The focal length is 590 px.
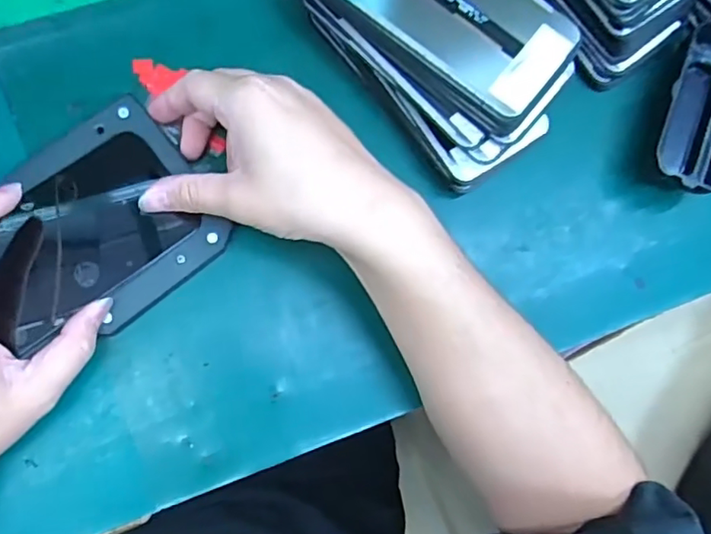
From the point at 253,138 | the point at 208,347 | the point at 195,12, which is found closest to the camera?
the point at 253,138

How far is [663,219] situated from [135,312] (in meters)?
0.35

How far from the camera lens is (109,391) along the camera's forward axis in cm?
32.6

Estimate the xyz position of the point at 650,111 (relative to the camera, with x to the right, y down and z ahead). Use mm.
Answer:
(187, -99, 429)

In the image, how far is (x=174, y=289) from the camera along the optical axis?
0.34 meters

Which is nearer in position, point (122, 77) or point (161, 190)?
point (161, 190)

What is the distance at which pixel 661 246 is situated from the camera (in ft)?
1.40

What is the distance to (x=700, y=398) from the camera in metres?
0.48

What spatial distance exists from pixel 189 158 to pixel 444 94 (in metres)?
0.16

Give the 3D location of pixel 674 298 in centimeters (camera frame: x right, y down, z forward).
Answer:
(20.6, 2.3, 42.8)

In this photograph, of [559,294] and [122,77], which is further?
[559,294]

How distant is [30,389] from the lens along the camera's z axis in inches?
10.87

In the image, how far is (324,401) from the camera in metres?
0.36

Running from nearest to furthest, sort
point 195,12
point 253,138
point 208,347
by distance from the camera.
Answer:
1. point 253,138
2. point 208,347
3. point 195,12

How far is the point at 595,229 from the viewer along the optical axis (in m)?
0.42

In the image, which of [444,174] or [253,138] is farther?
[444,174]

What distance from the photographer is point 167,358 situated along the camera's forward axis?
1.101ft

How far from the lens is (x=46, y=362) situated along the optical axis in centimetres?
28.4

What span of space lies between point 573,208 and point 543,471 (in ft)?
0.58

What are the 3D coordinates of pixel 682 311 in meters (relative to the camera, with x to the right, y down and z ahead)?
(0.234, 0.035, 0.474)

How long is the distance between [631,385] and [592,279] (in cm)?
10.9

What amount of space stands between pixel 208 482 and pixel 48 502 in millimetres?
92

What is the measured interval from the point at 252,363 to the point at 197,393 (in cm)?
3.8
